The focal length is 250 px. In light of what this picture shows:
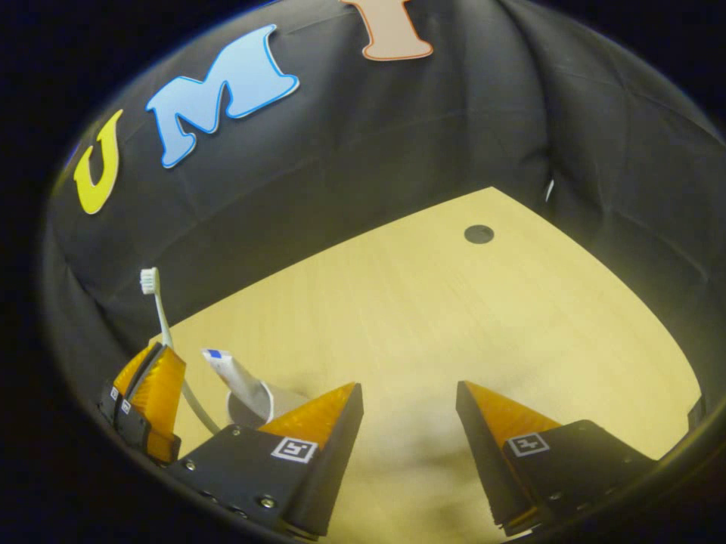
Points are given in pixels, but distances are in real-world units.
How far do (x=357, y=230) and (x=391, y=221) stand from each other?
0.085 m

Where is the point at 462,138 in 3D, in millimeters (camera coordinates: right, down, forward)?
(216, -364, 475)

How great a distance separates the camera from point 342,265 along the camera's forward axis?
48.3 cm

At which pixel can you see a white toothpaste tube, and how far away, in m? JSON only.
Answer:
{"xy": [234, 374], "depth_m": 0.201}

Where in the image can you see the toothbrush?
[160, 313]

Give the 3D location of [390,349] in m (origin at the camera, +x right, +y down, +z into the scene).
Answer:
(0.035, 0.116, 0.314)

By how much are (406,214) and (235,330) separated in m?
0.484

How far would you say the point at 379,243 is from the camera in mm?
501

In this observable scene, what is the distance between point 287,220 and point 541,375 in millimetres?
555

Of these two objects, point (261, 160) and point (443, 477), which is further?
point (261, 160)

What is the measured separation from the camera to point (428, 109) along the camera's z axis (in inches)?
16.33

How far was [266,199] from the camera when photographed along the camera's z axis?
0.479 metres

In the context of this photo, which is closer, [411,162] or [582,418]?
[582,418]

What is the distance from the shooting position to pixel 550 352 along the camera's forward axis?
0.744 ft

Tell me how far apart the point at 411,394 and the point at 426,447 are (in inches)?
3.06

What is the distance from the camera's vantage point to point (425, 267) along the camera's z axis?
1.346 ft

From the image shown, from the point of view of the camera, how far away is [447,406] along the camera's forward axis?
231mm

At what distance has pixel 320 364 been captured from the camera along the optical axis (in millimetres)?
328

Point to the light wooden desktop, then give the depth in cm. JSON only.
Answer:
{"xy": [449, 317], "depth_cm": 32.3}

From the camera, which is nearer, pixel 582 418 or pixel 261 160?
pixel 582 418

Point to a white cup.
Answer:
(264,401)
